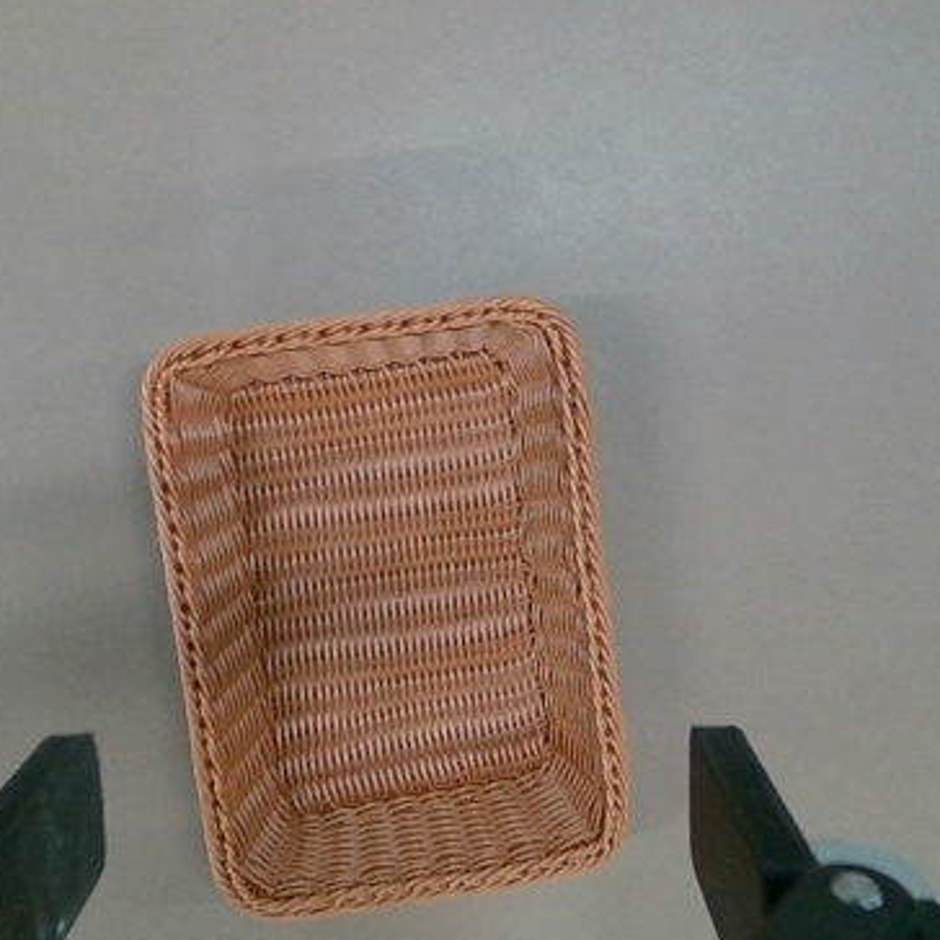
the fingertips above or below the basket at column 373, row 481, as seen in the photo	below
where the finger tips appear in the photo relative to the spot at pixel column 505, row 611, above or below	below
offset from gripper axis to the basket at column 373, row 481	1.6 inches left, 2.0 inches down
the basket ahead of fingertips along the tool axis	17.5 inches
